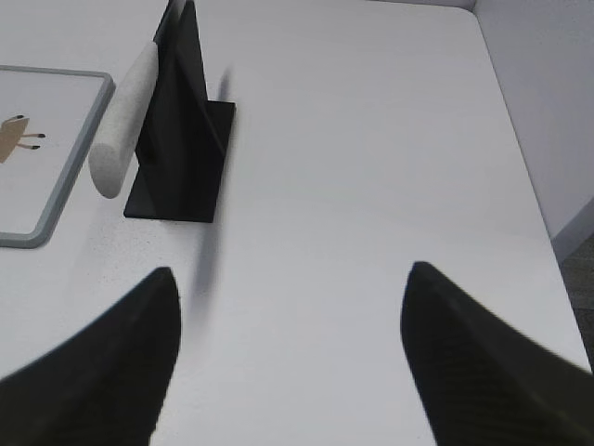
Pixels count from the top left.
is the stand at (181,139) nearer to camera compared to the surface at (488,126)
Yes.
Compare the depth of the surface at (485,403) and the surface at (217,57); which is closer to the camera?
The surface at (485,403) is closer to the camera.
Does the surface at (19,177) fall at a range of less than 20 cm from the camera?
No.
